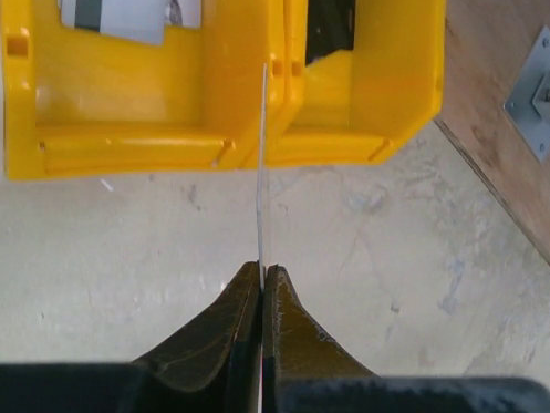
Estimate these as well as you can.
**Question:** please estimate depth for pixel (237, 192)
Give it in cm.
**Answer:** 32.3 cm

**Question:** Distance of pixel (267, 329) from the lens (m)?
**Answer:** 0.093 m

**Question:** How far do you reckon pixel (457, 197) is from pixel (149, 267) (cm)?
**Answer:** 29.9 cm

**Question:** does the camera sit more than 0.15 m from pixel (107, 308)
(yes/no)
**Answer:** yes

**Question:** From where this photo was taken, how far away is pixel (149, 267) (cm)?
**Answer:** 30.0 cm

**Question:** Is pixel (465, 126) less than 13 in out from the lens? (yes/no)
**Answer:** no

